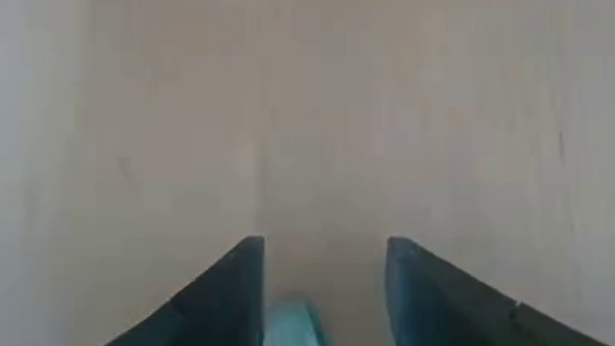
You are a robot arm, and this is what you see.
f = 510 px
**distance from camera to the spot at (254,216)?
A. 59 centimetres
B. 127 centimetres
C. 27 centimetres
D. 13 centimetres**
D

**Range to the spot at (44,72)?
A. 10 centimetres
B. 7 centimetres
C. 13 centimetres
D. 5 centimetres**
C

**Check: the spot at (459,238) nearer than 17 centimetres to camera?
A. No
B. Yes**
B

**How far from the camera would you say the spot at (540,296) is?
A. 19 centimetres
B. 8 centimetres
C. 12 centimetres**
C

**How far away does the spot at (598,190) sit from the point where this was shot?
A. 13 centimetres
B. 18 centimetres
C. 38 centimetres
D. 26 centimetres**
A

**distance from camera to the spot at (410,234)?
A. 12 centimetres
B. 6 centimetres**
A

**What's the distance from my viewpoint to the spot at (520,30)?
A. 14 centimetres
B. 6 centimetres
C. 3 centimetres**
A

